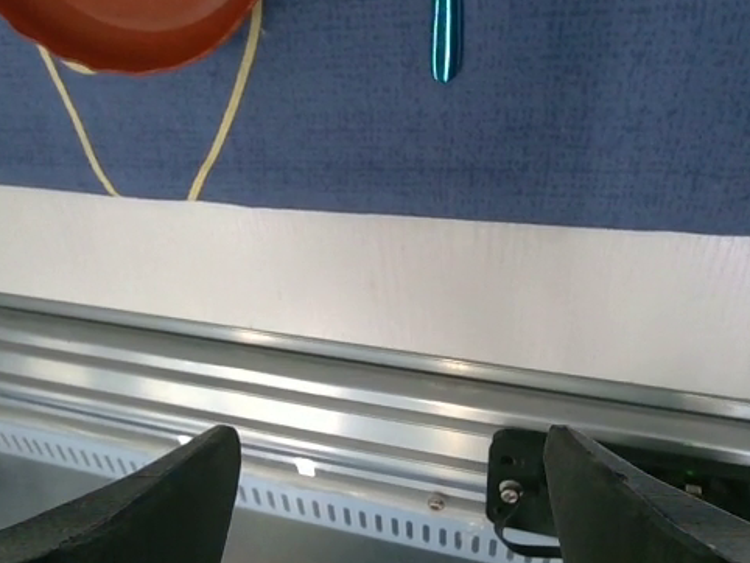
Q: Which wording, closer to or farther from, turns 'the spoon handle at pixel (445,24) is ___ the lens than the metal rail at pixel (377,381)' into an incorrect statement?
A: Farther from
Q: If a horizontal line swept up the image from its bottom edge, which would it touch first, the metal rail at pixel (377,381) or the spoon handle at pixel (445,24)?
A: The metal rail
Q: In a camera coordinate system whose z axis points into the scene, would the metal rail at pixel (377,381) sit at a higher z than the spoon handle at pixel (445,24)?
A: Yes
